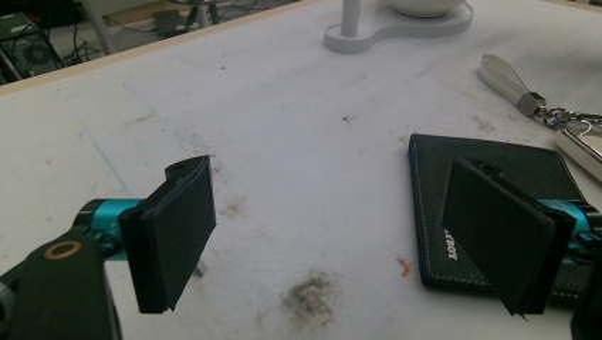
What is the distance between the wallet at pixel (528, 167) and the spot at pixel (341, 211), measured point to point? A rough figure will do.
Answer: The distance is about 13 cm.
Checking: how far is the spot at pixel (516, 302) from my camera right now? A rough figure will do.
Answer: That's 7 cm.
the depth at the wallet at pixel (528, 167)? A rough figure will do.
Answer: Close to 20 cm.
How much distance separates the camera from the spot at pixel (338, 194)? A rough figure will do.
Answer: 21 cm from the camera.
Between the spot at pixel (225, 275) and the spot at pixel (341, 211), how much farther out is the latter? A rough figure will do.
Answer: The spot at pixel (341, 211) is 3 cm farther back.
